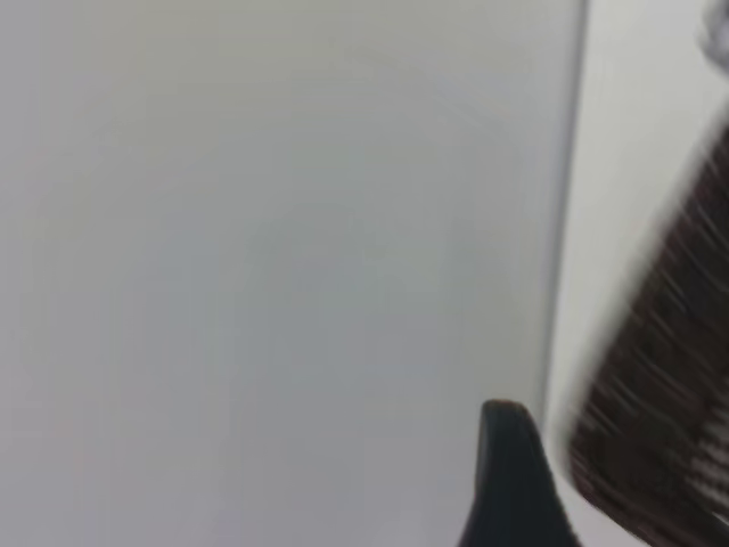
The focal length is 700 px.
The surface at (539, 311) or the surface at (163, 320): which one is nearer the camera? Tell me briefly.
The surface at (163, 320) is in front.
How far away from the viewer does the surface at (525, 124) sit (centimeters)? Tell me briefly.
45.5 centimetres, roughly.
What's the range from the camera to the surface at (498, 341) (centimeters)? Tell me briefly.
The surface at (498, 341) sits about 46.0 centimetres away.
What's the distance between the surface at (253, 491) and the surface at (498, 341) (centimeters)? Tell me briefly.
They're about 18.2 centimetres apart.
